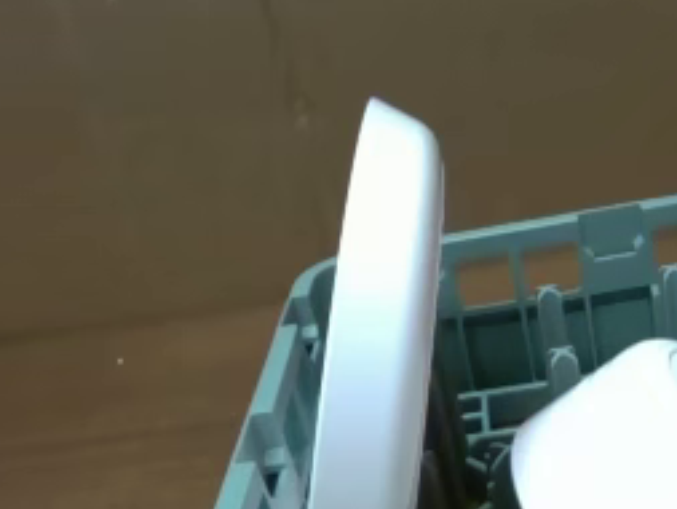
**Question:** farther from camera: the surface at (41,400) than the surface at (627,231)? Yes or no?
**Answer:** yes

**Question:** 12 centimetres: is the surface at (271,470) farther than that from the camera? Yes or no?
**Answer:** yes

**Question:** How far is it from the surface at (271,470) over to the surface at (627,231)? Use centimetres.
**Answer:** approx 20.3 centimetres

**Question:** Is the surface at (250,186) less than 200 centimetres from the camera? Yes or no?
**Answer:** yes

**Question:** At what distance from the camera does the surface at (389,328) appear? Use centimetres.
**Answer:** Close to 18.8 centimetres.

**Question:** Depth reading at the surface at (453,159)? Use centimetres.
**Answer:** I'd say 59.9 centimetres.

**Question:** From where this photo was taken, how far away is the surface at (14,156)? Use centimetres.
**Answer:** Maybe 65.4 centimetres.

